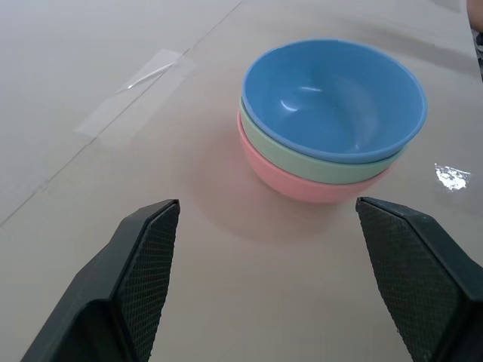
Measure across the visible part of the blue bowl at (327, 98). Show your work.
True size ~ 12.8 cm
Edges: (244, 82), (424, 118)
Size in pixels = sqrt((424 - 244)**2 + (118 - 82)**2) = 184 px
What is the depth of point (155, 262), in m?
0.08
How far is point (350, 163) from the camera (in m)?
0.19
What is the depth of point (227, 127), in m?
0.30
